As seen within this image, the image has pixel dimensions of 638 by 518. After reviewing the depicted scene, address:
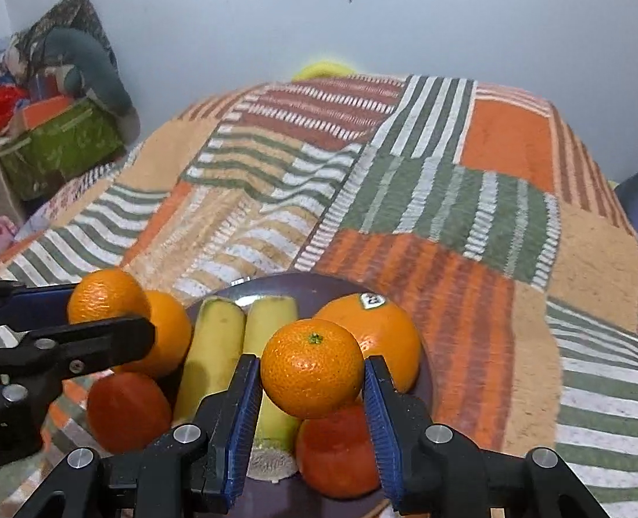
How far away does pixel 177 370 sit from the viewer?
20.8 centimetres

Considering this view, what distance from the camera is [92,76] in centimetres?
110.8

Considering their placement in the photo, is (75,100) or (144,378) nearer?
(144,378)

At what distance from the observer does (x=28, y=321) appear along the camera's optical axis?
0.373 feet

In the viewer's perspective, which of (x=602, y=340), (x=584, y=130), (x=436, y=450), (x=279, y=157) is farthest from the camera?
(x=584, y=130)

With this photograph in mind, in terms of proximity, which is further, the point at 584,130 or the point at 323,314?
the point at 584,130

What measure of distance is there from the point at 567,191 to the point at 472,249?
166 millimetres

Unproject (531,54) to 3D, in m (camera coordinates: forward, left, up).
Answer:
(0.851, -0.671, 0.653)

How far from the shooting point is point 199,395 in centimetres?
17.7

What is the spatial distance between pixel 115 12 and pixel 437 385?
5.381 ft

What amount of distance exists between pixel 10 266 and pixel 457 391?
0.43 m

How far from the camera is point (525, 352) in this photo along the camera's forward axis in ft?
0.66

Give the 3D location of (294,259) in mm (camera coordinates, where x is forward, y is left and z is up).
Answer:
(302, 20, 0)

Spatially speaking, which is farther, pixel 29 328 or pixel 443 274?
pixel 443 274

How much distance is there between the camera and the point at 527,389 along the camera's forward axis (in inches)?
7.02

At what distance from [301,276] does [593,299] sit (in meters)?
0.27

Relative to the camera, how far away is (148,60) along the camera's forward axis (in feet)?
3.85

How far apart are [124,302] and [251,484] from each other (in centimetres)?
11.7

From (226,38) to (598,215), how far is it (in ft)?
4.07

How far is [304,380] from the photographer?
0.10 meters

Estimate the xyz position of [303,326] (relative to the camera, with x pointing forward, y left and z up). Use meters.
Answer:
(0.112, 0.005, -0.021)

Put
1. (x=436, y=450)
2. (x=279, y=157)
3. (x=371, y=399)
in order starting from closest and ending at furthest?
(x=436, y=450) → (x=371, y=399) → (x=279, y=157)

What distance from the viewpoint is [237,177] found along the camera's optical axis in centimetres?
36.6
